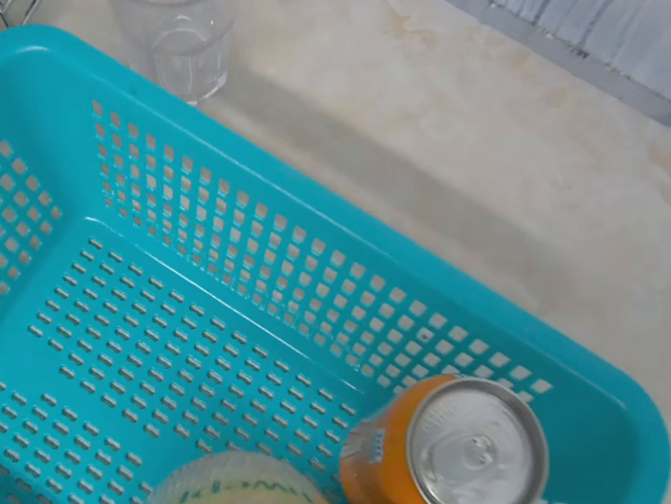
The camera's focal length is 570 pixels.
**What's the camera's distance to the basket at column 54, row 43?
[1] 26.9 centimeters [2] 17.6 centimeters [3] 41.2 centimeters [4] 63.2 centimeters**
1

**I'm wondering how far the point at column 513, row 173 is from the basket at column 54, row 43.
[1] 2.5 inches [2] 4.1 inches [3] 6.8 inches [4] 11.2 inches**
4

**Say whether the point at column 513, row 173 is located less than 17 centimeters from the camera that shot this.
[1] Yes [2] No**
2

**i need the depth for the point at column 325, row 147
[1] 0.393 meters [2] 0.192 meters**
1

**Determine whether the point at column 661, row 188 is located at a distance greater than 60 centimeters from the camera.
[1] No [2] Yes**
1

